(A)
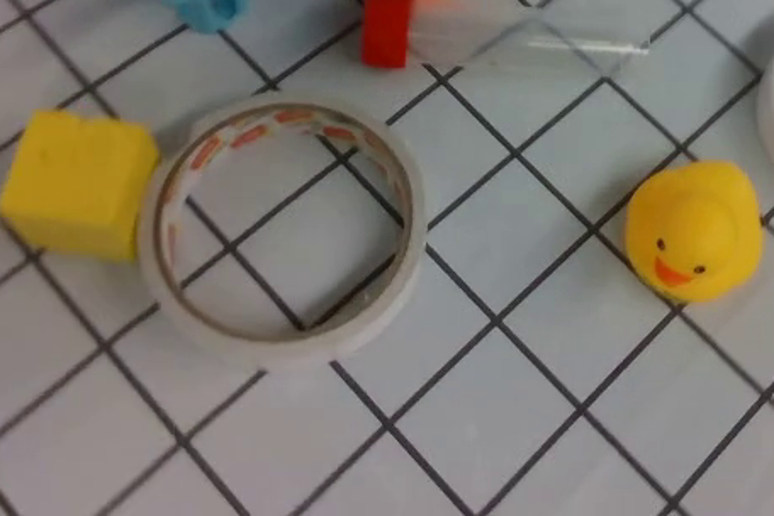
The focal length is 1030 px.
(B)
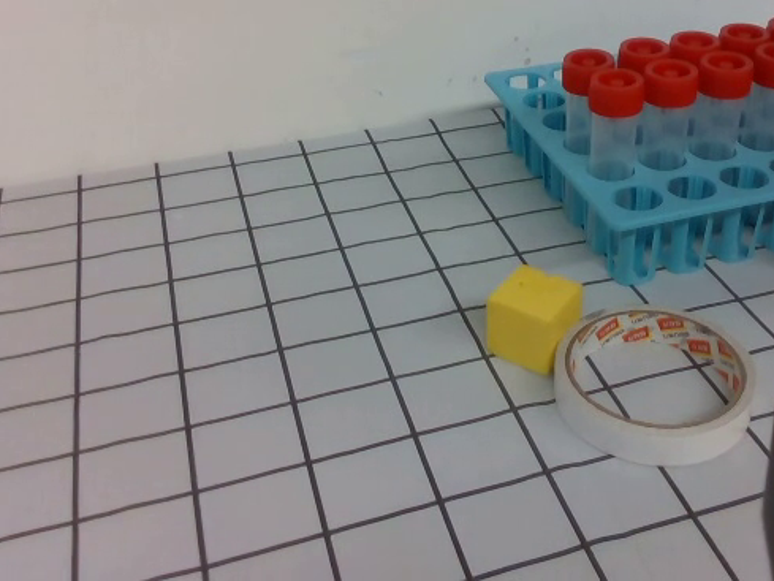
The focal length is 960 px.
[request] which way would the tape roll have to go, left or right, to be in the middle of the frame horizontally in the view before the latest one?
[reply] right
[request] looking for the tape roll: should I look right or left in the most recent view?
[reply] right
